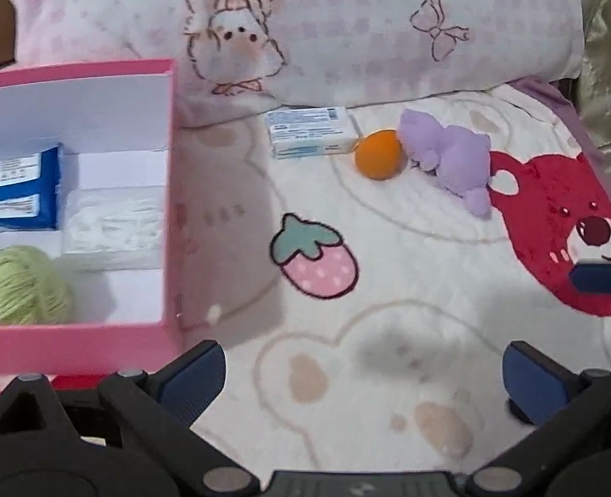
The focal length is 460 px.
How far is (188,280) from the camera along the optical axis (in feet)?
1.154

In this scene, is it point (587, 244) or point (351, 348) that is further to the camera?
point (587, 244)

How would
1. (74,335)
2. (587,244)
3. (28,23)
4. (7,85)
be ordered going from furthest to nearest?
(587,244), (28,23), (7,85), (74,335)

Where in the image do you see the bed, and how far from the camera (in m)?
(416, 302), 0.365 m

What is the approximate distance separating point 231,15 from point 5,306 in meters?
0.291

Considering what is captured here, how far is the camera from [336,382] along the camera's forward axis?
32.5 centimetres

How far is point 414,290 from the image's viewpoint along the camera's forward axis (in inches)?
14.61

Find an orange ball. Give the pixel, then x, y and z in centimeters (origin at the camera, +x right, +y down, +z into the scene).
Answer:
[379,155], at (6.5, -8.3, 40.2)

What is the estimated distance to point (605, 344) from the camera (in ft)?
1.196

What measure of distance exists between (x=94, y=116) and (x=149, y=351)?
0.208 metres

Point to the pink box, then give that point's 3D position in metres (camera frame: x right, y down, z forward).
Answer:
[14, 345], at (-0.171, 0.057, 0.227)

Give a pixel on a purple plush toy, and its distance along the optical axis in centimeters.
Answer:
(450, 160), 40.4 centimeters

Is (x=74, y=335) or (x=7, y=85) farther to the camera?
(x=7, y=85)

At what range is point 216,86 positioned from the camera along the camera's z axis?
15.56 inches

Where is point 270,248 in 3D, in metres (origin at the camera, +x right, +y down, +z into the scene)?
(-0.028, 0.000, 0.373)

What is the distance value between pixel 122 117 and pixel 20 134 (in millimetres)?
102

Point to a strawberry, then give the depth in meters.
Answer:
[321,267], 0.372 meters

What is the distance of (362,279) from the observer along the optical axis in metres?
0.371

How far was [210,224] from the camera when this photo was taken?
37.5 centimetres

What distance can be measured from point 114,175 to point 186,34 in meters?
0.136

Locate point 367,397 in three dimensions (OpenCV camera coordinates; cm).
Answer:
(4.3, 10.8, 32.1)

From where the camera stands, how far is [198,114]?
0.404 m
